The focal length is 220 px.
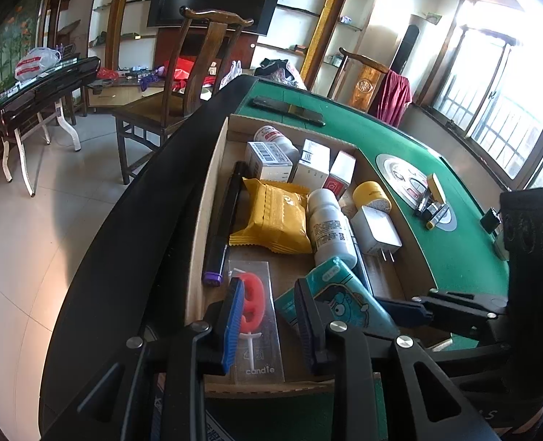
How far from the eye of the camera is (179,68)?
1.636 metres

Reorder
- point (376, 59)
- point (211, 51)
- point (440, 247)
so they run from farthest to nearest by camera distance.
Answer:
point (376, 59) > point (211, 51) > point (440, 247)

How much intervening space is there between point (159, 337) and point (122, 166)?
4.203 ft

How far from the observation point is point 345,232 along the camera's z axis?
0.546 ft

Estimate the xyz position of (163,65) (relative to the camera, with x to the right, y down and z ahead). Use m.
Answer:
(-1.084, -1.579, 1.675)

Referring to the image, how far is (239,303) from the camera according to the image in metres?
0.098

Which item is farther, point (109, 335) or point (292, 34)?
point (292, 34)

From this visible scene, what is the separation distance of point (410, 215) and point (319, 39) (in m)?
2.098

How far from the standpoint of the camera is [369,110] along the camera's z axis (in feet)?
3.925

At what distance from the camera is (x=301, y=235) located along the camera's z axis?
16.4 centimetres

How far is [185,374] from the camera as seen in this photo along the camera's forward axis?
0.052 m

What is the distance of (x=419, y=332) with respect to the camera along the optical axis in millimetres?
152

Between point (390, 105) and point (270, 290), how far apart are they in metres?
1.403

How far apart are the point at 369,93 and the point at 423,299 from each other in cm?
138.4

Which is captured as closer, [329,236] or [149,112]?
[329,236]

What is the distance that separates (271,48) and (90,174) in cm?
189.9

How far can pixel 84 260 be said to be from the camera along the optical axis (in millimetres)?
127

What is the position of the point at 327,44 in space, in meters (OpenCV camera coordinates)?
(0.527, -1.650, 1.561)

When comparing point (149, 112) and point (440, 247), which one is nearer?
point (440, 247)

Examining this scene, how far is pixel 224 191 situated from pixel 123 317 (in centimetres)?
14.3

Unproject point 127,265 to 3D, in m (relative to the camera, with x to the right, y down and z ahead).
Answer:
(-0.105, 0.033, 0.136)

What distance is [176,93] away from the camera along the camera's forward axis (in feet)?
3.390

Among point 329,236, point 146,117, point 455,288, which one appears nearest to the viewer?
point 329,236
